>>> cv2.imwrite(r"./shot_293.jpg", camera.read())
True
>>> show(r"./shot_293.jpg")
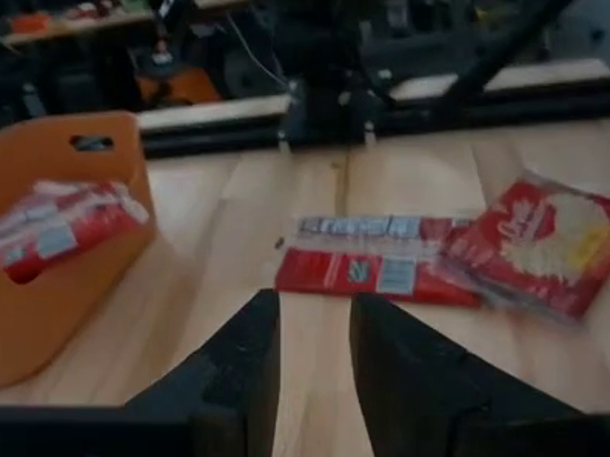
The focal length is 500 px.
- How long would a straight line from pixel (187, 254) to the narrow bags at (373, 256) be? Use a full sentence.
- The distance separating pixel (187, 254) and the narrow bags at (373, 256) is roughly 193 mm.
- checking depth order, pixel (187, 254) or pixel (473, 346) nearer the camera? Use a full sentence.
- For pixel (187, 254) versus pixel (473, 346), closer to the camera is pixel (473, 346).
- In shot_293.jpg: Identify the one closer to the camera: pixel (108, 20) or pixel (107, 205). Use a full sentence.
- From the camera's viewpoint, the closer of pixel (108, 20) and pixel (107, 205) is pixel (107, 205).
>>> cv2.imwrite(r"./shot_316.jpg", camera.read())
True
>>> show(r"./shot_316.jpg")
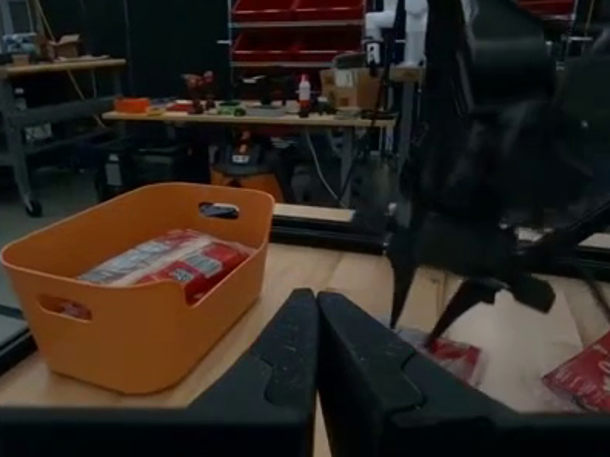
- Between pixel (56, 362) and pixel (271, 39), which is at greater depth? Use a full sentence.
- Depth comparison of pixel (56, 362) and pixel (271, 39): the farther is pixel (271, 39).
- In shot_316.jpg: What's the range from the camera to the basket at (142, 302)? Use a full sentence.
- The range from the camera to the basket at (142, 302) is 394 mm.
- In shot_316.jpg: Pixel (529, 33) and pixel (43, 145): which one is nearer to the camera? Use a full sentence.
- Of pixel (529, 33) and pixel (43, 145), the one in front from the camera's view is pixel (529, 33).
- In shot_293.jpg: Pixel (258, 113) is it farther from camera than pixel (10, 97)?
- no
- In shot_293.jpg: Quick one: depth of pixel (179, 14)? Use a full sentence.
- The camera is separated from pixel (179, 14) by 442 mm.
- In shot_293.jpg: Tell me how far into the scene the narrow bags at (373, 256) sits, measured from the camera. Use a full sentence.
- The narrow bags at (373, 256) has a depth from the camera of 455 mm.
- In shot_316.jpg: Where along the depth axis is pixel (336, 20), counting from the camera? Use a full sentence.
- Pixel (336, 20) sits 4584 mm from the camera.
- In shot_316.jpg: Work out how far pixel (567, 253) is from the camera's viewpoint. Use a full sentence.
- Pixel (567, 253) lies at roughly 723 mm from the camera.
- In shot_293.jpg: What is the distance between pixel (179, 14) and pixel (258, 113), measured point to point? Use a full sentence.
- The segment joining pixel (179, 14) and pixel (258, 113) has a length of 346 mm.
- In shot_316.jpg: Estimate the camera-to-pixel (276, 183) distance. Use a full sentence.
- From the lens, pixel (276, 183) is about 3401 mm away.
